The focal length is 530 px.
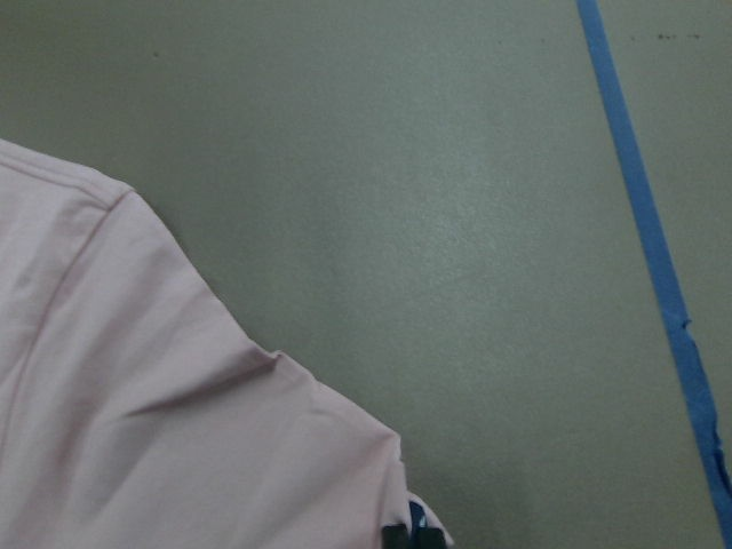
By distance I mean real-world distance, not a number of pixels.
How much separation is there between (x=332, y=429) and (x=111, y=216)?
0.422ft

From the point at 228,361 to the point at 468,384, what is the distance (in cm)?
8.8

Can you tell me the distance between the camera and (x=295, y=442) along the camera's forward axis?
18.3 centimetres

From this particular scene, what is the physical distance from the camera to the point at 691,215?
22.0cm

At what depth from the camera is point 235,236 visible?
21.8 cm

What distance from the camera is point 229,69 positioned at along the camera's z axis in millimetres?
257

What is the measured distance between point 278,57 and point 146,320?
0.142 m

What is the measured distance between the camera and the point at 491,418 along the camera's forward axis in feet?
0.611

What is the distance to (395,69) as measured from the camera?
0.840 feet

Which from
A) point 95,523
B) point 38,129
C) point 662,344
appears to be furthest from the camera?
point 38,129

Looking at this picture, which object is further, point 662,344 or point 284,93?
point 284,93

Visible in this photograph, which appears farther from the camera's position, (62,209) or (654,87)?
(654,87)

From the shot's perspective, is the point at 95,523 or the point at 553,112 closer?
the point at 95,523

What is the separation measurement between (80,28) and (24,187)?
97 mm

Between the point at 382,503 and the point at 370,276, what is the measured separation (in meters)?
0.083

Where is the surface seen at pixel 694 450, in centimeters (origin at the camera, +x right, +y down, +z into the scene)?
(11.2, 6.1, 18.1)

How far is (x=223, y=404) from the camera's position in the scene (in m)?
0.189

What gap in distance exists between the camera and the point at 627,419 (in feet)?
0.609

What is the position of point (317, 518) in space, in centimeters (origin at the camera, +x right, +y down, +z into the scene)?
(-1.6, 8.0, 17.1)

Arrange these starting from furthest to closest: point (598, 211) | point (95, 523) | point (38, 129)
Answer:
point (38, 129) → point (598, 211) → point (95, 523)

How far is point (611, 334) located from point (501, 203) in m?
0.068

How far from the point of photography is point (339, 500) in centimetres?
17.3

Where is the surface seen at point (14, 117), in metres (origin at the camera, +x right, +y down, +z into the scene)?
(-0.165, -0.073, 0.246)
